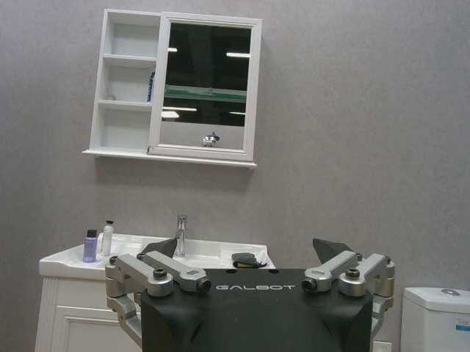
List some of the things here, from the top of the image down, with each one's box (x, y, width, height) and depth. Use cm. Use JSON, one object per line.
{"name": "white mirror cabinet", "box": [83, 10, 178, 158], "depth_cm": 127.5}
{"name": "silver faucet", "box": [174, 215, 13, 42], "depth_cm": 122.1}
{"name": "white bottle", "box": [101, 220, 13, 36], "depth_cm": 115.5}
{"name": "purple bottle", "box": [83, 230, 14, 33], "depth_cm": 103.7}
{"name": "white toilet", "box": [401, 287, 69, 65], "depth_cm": 112.9}

